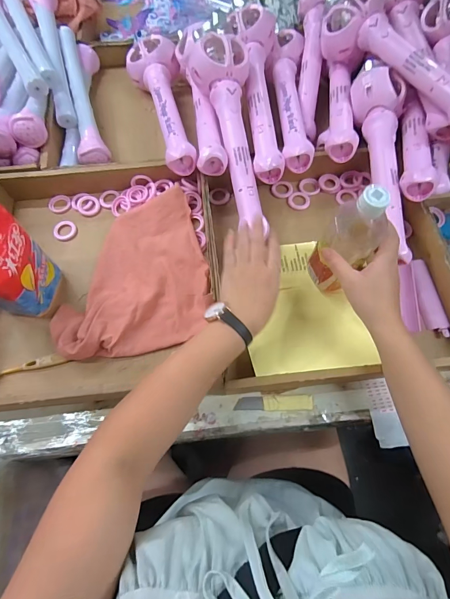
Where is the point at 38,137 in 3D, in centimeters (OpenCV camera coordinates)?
(-31.3, -27.2, 56.8)

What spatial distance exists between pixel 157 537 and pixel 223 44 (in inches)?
25.08

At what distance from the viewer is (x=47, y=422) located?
0.45 m

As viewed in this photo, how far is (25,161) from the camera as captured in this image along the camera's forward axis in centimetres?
58.5

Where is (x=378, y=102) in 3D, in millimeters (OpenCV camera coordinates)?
(249, -321, 549)

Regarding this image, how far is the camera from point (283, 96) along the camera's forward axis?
1.934 feet

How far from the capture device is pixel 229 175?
0.55 metres

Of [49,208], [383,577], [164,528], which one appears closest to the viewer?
[383,577]

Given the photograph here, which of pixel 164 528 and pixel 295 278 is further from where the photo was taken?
pixel 295 278

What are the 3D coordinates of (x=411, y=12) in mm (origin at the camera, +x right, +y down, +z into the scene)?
(312, -480, 566)

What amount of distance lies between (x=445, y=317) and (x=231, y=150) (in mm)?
407

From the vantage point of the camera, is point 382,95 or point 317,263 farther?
point 382,95

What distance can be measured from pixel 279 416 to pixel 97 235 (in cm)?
40.9

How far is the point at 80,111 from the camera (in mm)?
612

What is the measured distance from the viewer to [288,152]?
0.54m

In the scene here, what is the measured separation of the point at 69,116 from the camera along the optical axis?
602 millimetres

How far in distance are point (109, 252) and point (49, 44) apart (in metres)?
0.43

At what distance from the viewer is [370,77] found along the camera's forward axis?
54.1 centimetres

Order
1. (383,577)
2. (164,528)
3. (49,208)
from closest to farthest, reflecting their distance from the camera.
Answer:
(383,577)
(164,528)
(49,208)

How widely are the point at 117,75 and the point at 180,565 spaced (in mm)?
848

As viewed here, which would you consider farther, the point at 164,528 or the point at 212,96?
the point at 212,96

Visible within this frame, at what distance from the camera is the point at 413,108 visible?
0.57 meters

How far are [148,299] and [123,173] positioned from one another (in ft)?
0.79
